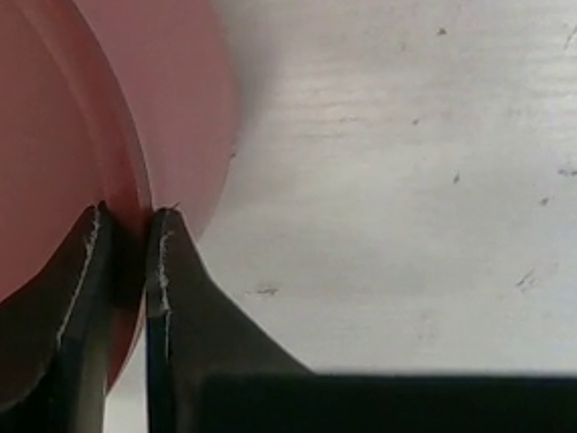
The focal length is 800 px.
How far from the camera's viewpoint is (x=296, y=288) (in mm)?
265

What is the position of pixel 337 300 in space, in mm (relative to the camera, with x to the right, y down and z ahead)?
(15, 27, 264)

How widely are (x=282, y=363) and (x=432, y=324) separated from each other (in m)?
0.185

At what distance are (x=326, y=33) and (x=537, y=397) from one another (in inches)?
7.88

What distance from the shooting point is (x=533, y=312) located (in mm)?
252

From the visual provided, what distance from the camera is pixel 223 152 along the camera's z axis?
18.4 cm

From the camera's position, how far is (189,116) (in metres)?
0.156

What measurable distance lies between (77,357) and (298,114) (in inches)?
6.03

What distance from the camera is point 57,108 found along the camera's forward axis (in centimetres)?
13.7

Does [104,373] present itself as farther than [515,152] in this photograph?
No

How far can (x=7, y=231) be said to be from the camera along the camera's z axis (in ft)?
0.498

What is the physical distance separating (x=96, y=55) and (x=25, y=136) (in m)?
0.026

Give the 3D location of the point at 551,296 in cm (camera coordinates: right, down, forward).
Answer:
(7.6, 2.3, 24.9)

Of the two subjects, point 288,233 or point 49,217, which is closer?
point 49,217

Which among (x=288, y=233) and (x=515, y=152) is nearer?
(x=515, y=152)

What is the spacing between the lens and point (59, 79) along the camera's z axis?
13.5cm

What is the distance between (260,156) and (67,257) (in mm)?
138

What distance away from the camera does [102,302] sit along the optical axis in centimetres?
12.0

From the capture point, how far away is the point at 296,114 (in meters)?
0.239

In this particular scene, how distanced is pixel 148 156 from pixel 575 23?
131mm

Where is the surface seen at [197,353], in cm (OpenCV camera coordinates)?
(-1.0, 1.4, 8.3)

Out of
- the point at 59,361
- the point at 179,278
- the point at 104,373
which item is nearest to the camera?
the point at 59,361

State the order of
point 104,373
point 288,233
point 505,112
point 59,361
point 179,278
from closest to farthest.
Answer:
1. point 59,361
2. point 179,278
3. point 104,373
4. point 505,112
5. point 288,233
